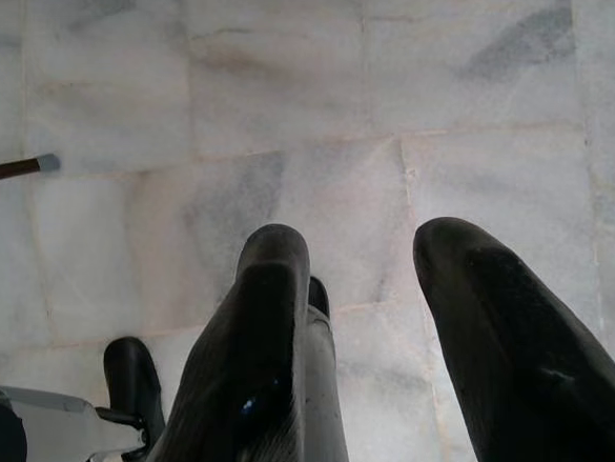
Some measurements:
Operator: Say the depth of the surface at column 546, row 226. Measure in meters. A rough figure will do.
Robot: 0.61 m.
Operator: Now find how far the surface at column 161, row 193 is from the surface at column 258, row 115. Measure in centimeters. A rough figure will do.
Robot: 19 cm.
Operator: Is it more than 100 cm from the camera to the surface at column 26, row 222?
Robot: No.
